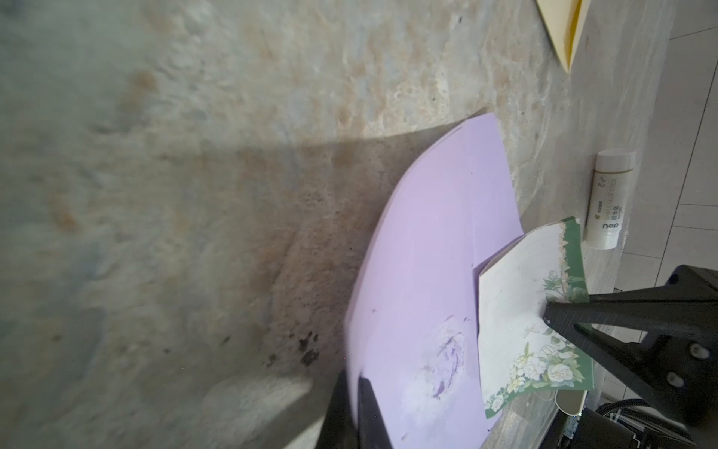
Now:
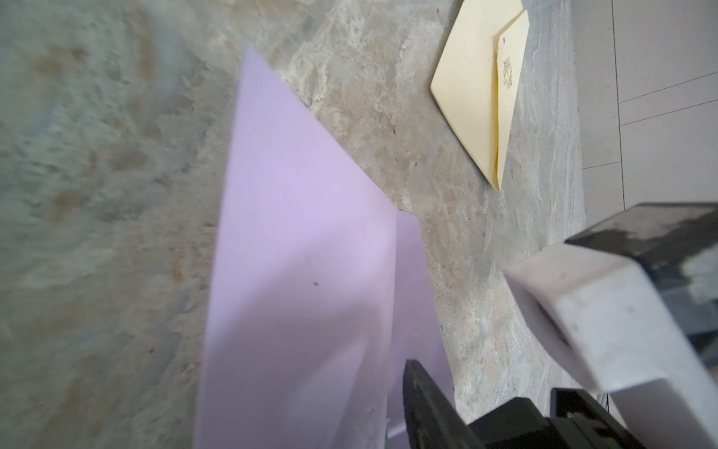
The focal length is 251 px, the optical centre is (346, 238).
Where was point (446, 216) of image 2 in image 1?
[494, 110]
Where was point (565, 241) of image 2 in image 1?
moved
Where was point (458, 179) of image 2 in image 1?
[517, 49]
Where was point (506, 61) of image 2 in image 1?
out of view
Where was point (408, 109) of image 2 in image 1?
out of view
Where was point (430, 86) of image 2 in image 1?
out of view
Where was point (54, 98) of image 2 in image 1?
out of view
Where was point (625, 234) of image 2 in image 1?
moved
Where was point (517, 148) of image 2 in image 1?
[602, 0]
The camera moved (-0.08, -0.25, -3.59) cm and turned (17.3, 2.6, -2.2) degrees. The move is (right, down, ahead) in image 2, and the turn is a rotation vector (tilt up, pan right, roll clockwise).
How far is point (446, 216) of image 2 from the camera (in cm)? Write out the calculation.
Match in image 1: (494, 110)
Lens distortion: small, but non-square pixels can throw off triangulation
Depth by eye ≈ 17.4 cm
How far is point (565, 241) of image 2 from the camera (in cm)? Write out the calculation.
Match in image 1: it moved, so can't triangulate
Depth by eye ≈ 8.1 cm
